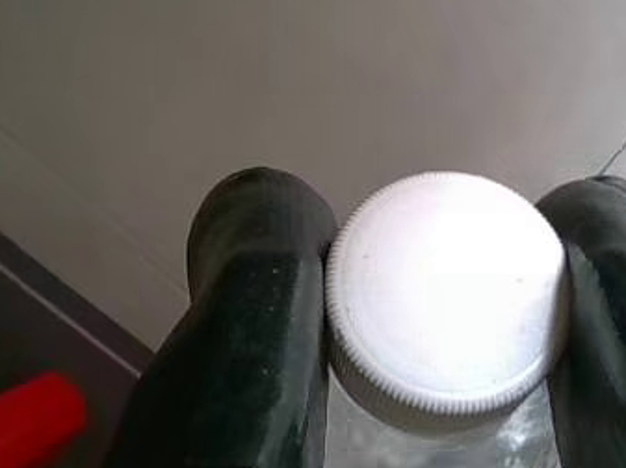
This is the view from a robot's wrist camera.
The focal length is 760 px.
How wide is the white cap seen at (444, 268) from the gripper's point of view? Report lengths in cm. 2.5
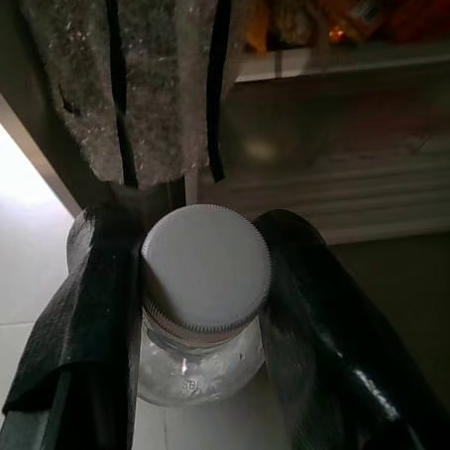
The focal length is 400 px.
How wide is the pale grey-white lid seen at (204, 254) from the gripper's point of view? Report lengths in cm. 2.4
